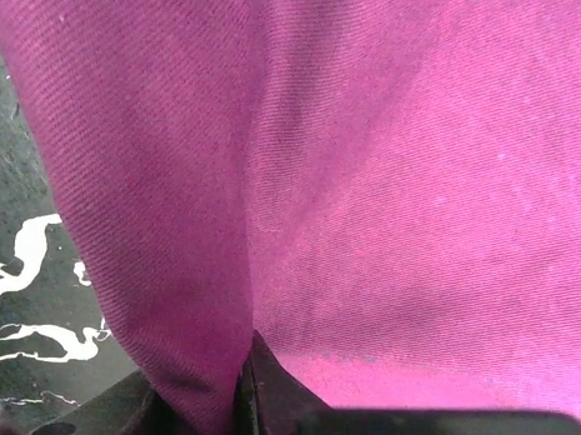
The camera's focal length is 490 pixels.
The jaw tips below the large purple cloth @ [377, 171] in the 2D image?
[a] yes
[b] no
a
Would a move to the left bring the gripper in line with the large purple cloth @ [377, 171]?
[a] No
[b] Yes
a
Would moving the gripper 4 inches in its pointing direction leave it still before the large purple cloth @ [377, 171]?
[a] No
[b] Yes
a
